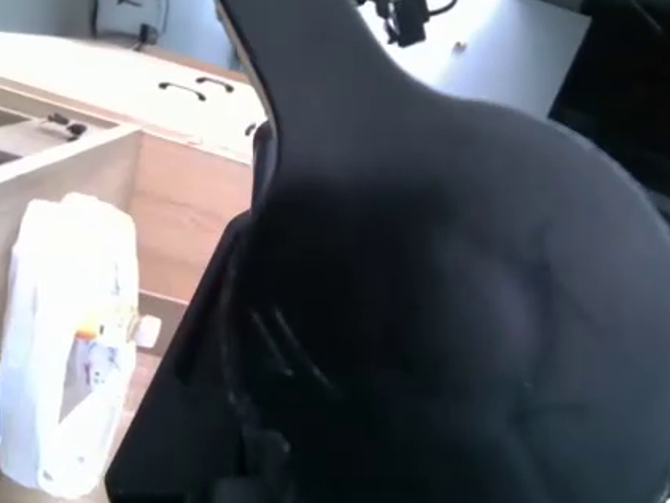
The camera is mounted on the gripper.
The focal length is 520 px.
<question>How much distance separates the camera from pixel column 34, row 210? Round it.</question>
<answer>Maybe 57 cm.</answer>
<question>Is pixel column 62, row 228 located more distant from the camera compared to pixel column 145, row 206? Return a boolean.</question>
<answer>False</answer>
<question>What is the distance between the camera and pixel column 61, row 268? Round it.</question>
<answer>Its depth is about 56 cm.</answer>
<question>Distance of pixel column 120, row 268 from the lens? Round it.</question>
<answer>67 cm or so.</answer>
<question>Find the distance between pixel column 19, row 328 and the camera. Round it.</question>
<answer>Somewhere near 56 cm.</answer>
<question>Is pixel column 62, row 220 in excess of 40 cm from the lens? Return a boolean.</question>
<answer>True</answer>
